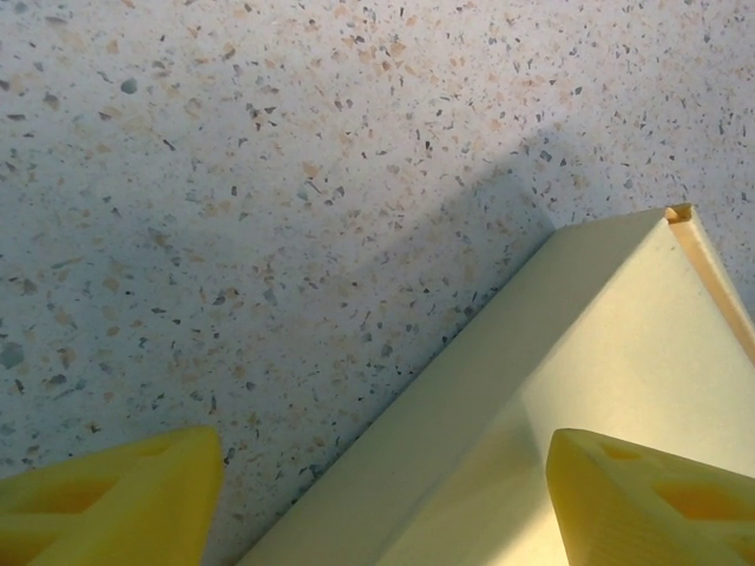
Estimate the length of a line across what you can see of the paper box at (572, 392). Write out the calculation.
Physical size ≈ 13.9 cm
Edge pixels: (263, 538), (744, 311)
Size in the image = √((744 - 263)² + (538 - 311)²) = 532 px
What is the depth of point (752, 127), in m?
0.198
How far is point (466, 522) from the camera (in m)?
0.091
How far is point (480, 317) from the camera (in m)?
0.137
